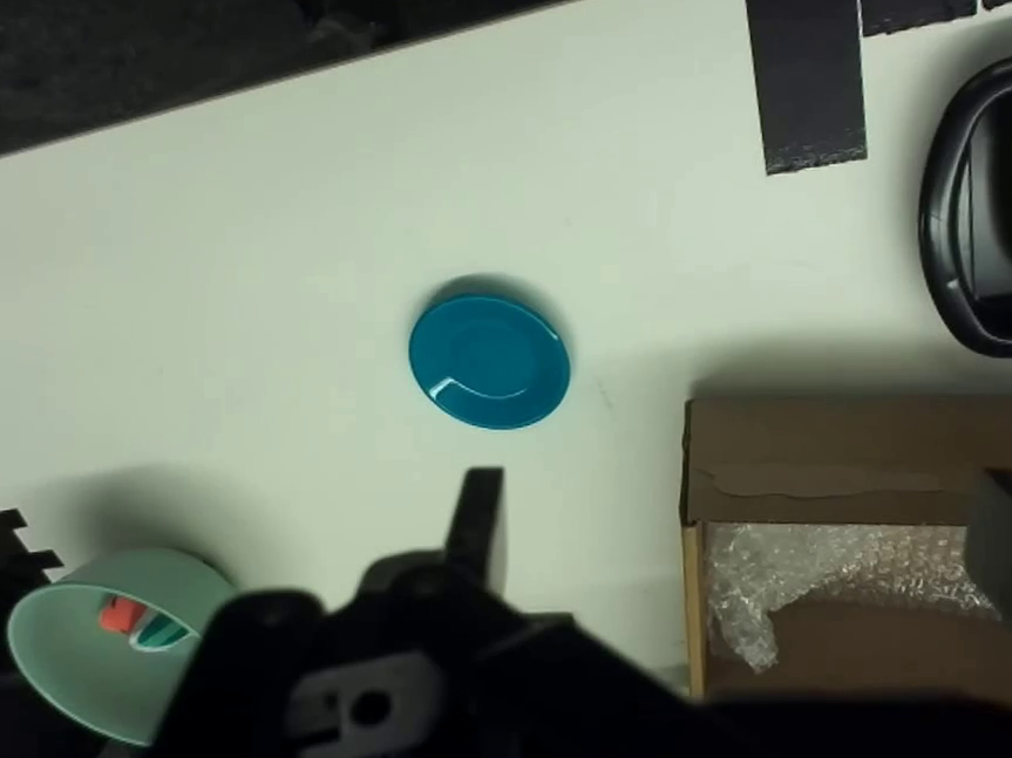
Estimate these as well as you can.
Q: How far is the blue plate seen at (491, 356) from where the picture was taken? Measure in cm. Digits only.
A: 52.2
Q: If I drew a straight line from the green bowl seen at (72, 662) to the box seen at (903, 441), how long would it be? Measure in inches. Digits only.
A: 23.7
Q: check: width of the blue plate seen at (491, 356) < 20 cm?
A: yes
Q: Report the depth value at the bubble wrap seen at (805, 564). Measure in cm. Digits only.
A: 49.7
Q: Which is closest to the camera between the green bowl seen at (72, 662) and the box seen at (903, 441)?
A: box
